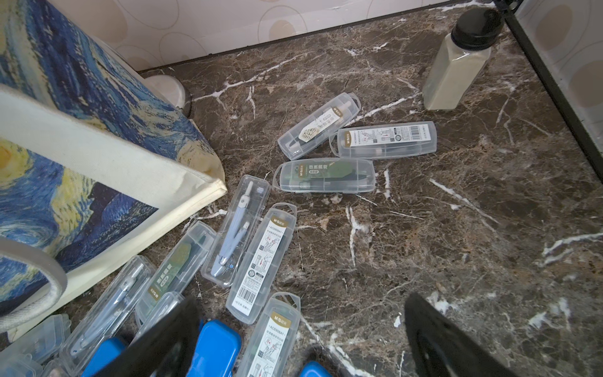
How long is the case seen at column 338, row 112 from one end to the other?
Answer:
around 13.8 centimeters
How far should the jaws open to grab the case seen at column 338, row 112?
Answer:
around 4.4 centimeters
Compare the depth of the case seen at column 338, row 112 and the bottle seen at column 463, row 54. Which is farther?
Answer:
the case
